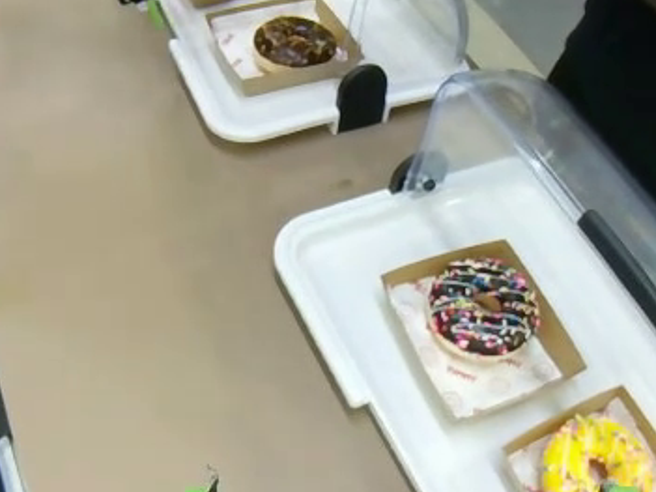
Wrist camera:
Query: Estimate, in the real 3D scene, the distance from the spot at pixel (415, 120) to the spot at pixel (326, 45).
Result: 13.4 centimeters
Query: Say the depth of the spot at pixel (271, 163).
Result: 66.5 centimeters
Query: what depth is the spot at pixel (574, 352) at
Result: 53.0 centimeters
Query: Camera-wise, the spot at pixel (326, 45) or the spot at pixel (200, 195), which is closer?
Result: the spot at pixel (200, 195)
